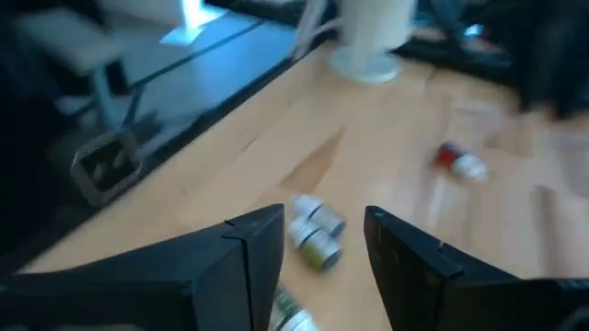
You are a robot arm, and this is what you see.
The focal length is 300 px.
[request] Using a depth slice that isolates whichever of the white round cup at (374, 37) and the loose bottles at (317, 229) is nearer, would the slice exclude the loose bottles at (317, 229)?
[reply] no
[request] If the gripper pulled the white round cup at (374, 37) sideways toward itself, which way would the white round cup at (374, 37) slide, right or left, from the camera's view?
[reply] left
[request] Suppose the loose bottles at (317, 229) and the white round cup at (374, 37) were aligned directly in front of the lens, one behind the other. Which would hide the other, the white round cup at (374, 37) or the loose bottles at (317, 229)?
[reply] the loose bottles
